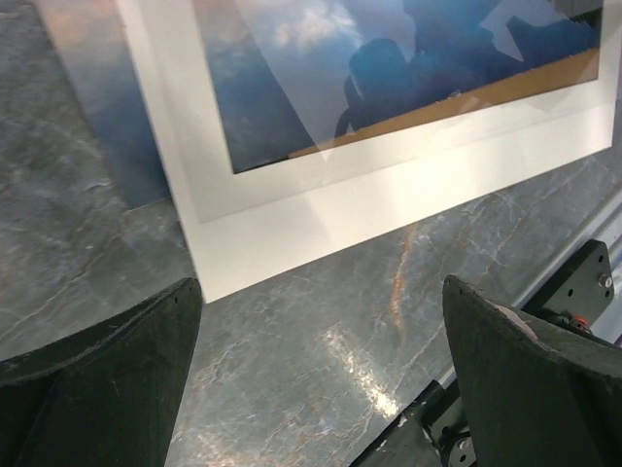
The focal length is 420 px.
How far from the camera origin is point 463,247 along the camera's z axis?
0.25 meters

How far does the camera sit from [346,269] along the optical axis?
0.711ft

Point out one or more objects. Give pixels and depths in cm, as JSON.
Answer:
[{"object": "marble table", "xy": [315, 322], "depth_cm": 21.6}]

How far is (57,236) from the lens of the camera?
15.3 cm

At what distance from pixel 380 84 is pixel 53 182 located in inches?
5.56

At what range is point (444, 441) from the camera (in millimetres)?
280

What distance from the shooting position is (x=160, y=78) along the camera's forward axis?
0.15 metres

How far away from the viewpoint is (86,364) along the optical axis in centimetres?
8.0

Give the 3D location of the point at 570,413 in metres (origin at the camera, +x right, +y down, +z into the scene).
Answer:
(0.045, 0.031, 0.070)

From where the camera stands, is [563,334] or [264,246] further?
[264,246]

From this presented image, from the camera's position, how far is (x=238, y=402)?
0.678ft

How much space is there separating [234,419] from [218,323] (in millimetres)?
55

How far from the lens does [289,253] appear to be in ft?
0.65

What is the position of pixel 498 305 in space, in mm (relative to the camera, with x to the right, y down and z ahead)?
(50, 19, 110)

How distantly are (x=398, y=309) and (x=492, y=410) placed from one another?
13.8cm

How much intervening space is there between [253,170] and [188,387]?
10.2 centimetres

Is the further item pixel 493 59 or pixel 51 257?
pixel 493 59

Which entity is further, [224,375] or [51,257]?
[224,375]
